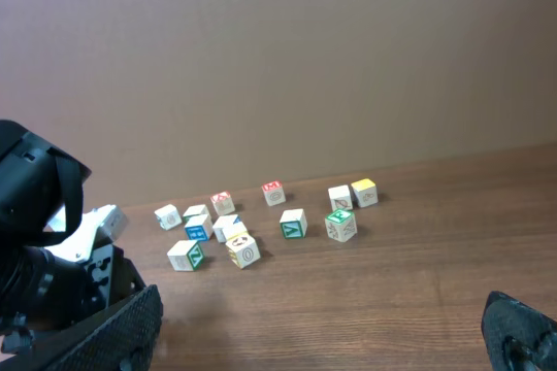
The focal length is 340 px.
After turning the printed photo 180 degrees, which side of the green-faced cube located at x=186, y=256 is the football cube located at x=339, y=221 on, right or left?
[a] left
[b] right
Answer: [a] left
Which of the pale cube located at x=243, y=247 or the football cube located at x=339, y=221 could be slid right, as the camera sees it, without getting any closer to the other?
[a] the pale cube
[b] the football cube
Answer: [b] the football cube
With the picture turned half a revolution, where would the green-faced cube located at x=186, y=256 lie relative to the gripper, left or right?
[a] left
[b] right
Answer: [b] right
